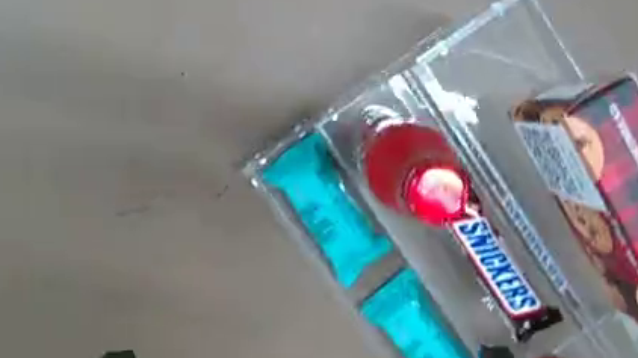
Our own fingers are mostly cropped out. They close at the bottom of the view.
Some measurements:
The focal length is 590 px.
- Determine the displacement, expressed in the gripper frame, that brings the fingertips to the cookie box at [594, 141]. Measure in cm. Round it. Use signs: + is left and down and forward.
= [-13, -4, 13]
